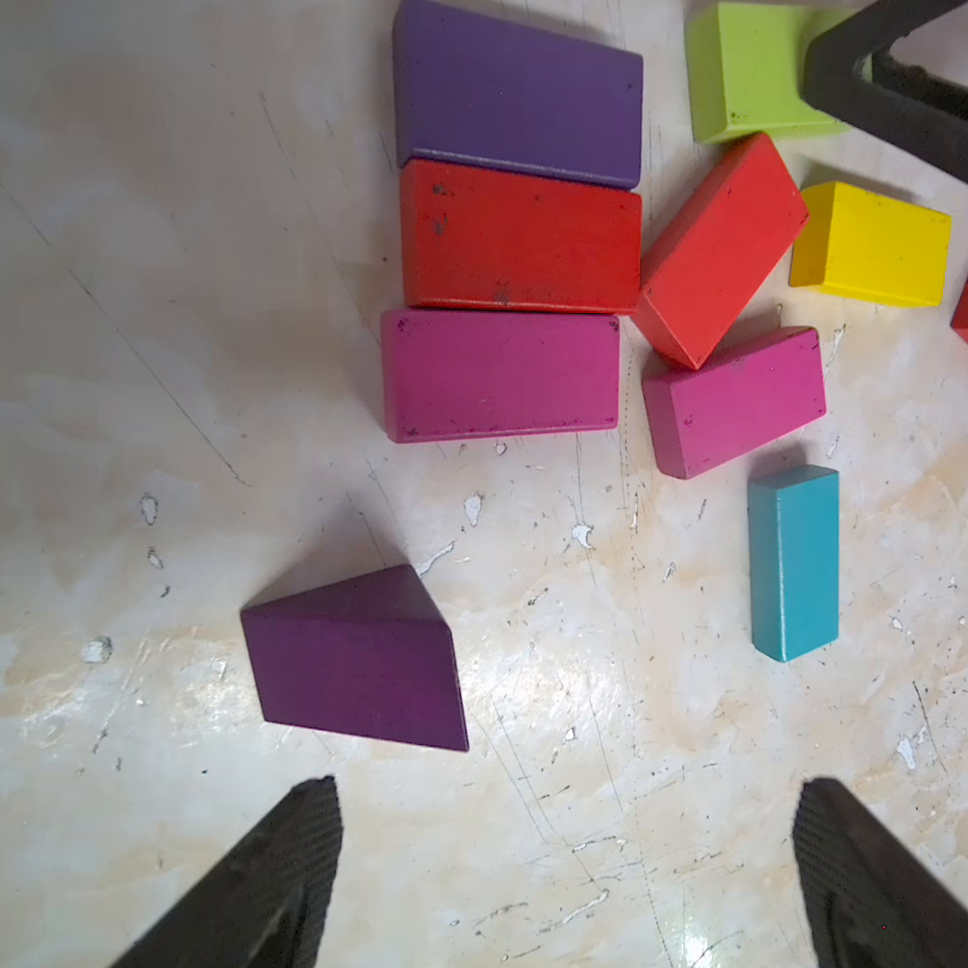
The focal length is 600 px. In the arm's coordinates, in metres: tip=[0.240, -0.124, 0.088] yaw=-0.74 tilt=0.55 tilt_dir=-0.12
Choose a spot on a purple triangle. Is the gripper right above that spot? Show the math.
Purple triangle: pixel (355, 661)
Going straight down, the gripper lands at: (476, 700)
Error right in the image ≈ -0.022 m
Error up in the image ≈ 0.007 m
Image right, in the arm's axes = (cos(yaw), sin(yaw)) = (cos(-0.74), sin(-0.74)) = (0.738, -0.674)
Image up, in the arm's axes = (-sin(yaw), cos(yaw)) = (0.674, 0.738)
Move = error right · image right + error up · image up = -0.022 · (0.738, -0.674) + 0.007 · (0.674, 0.738) = (-0.012, 0.020) m
Goal = tip + move = (0.240, -0.124) + (-0.012, 0.020) = (0.228, -0.104) m
Length of the move = √((-0.012)² + 0.020²) = 0.023 m
Lined up (within 0.02 m)? 0.023 ≥ 0.02, so no
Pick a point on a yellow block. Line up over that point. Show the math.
Yellow block: pixel (869, 244)
Going straight down, the gripper lands at: (476, 700)
Error right in the image ≈ 0.146 m
Error up in the image ≈ 0.106 m
Image right, in the arm's axes = (cos(yaw), sin(yaw)) = (cos(-0.74), sin(-0.74)) = (0.738, -0.674)
Image up, in the arm's axes = (-sin(yaw), cos(yaw)) = (0.674, 0.738)
Move = error right · image right + error up · image up = 0.146 · (0.738, -0.674) + 0.106 · (0.674, 0.738) = (0.179, -0.020) m
Goal = tip + move = (0.240, -0.124) + (0.179, -0.020) = (0.419, -0.144) m
Length of the move = √(0.179² + (-0.020)²) = 0.180 m
Lined up before the move (within 0.02 m)? 0.180 ≥ 0.02, so no
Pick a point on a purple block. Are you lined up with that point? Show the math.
Purple block: pixel (518, 87)
Going straight down, the gripper lands at: (476, 700)
Error right in the image ≈ 0.021 m
Error up in the image ≈ 0.128 m
Image right, in the arm's axes = (cos(yaw), sin(yaw)) = (cos(-0.74), sin(-0.74)) = (0.738, -0.674)
Image up, in the arm's axes = (-sin(yaw), cos(yaw)) = (0.674, 0.738)
Move = error right · image right + error up · image up = 0.021 · (0.738, -0.674) + 0.128 · (0.674, 0.738) = (0.102, 0.080) m
Goal = tip + move = (0.240, -0.124) + (0.102, 0.080) = (0.342, -0.044) m
Length of the move = √(0.102² + 0.080²) = 0.130 m
Lined up (within 0.02 m)? 0.130 ≥ 0.02, so no
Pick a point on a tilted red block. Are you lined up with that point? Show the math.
Tilted red block: pixel (720, 244)
Going straight down, the gripper lands at: (476, 700)
Error right in the image ≈ 0.083 m
Error up in the image ≈ 0.100 m
Image right, in the arm's axes = (cos(yaw), sin(yaw)) = (cos(-0.74), sin(-0.74)) = (0.738, -0.674)
Image up, in the arm's axes = (-sin(yaw), cos(yaw)) = (0.674, 0.738)
Move = error right · image right + error up · image up = 0.083 · (0.738, -0.674) + 0.100 · (0.674, 0.738) = (0.129, 0.018) m
Goal = tip + move = (0.240, -0.124) + (0.129, 0.018) = (0.369, -0.106) m
Length of the move = √(0.129² + 0.018²) = 0.130 m
Lined up (within 0.02 m)? 0.130 ≥ 0.02, so no
